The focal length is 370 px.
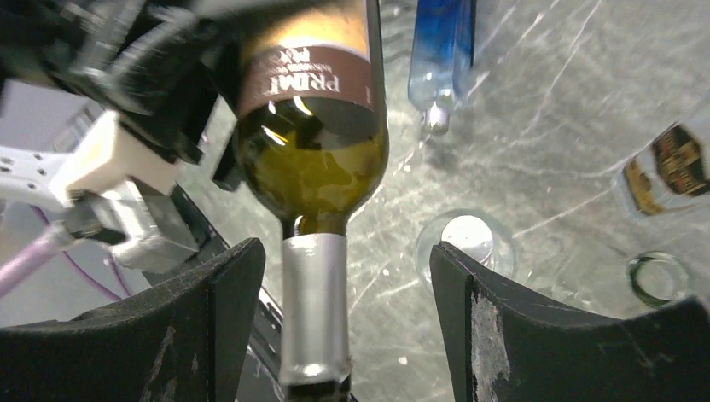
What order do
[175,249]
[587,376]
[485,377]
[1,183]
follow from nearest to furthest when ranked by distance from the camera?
[587,376], [485,377], [175,249], [1,183]

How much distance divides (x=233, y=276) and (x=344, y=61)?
102 millimetres

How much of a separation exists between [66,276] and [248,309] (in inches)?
25.31

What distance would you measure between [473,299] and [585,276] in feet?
1.326

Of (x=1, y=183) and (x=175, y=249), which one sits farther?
(x=1, y=183)

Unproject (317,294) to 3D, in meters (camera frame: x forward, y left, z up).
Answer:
(0.156, 0.016, -0.039)

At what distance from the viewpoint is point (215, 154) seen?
593mm

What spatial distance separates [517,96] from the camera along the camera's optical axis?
49.0cm

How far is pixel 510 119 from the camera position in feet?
1.589

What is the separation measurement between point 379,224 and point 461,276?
393 mm

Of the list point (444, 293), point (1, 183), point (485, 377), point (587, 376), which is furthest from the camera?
point (1, 183)

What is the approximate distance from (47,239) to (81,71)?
7.6 centimetres

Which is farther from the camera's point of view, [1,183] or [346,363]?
[1,183]

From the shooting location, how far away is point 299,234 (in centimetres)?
16.0

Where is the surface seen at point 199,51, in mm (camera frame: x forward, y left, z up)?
(156, 65, 63)

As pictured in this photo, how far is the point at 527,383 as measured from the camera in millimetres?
63

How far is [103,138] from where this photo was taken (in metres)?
0.172

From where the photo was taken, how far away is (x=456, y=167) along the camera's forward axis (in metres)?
0.486

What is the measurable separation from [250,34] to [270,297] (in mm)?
403

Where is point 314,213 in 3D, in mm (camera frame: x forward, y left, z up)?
(162, 18, -6)

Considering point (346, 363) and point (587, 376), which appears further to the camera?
point (346, 363)

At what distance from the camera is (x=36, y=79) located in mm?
204

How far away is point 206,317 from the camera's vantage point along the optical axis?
0.312 feet
